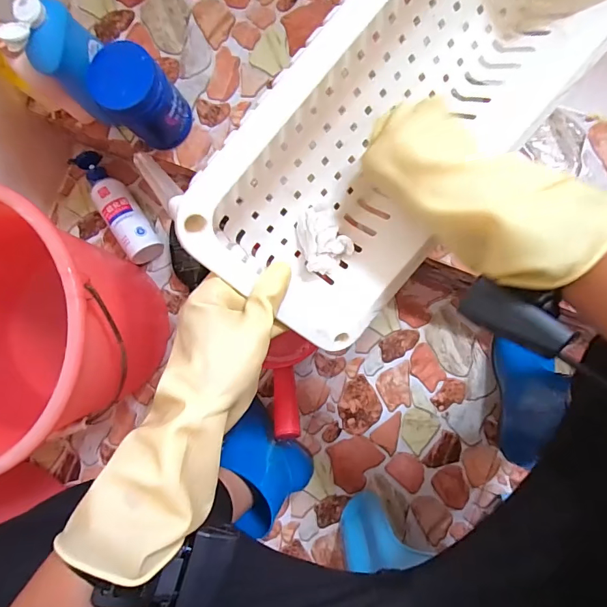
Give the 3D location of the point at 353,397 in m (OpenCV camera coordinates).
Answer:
(0.086, 0.162, 0.703)

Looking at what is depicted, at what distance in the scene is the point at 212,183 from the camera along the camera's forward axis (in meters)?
0.274

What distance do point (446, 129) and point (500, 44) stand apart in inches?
8.54

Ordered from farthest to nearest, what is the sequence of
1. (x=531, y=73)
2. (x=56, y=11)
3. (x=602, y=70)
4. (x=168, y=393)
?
(x=602, y=70), (x=56, y=11), (x=531, y=73), (x=168, y=393)

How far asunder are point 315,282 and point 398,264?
0.348 feet

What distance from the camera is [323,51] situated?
275mm

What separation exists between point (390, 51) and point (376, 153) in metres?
0.137

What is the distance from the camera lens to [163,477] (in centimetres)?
24.7

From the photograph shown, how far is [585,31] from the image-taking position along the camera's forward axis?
0.388 m

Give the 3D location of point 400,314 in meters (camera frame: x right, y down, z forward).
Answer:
(0.166, 0.018, 0.703)

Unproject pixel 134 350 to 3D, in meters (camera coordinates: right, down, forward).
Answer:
(-0.233, 0.064, 0.563)

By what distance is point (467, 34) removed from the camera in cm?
42.7

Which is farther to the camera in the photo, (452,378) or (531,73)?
(452,378)

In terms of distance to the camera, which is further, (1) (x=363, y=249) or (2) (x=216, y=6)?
(2) (x=216, y=6)

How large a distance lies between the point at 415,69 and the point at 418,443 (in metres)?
0.551

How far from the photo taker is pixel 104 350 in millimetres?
505

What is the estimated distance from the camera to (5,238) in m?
0.645

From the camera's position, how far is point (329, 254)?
42.5 centimetres

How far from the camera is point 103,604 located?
23.2 cm

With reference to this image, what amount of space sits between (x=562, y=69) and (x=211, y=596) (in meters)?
0.530

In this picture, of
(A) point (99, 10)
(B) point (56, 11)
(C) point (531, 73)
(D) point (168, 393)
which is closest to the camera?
(D) point (168, 393)

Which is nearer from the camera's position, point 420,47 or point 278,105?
point 278,105

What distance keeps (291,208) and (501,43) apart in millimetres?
292
